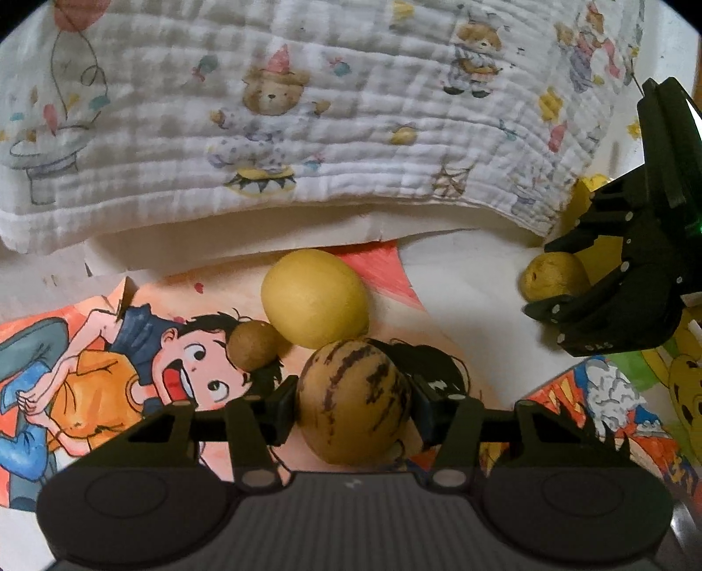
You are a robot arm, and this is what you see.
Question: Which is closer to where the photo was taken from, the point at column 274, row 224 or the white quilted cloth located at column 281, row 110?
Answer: white quilted cloth located at column 281, row 110

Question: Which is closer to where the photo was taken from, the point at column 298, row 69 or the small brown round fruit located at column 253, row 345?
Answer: point at column 298, row 69

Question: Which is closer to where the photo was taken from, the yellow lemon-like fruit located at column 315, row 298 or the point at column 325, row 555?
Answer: point at column 325, row 555

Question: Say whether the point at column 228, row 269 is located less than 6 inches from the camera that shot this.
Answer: no

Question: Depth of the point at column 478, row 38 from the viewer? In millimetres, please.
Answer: 134

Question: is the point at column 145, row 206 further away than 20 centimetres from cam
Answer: no

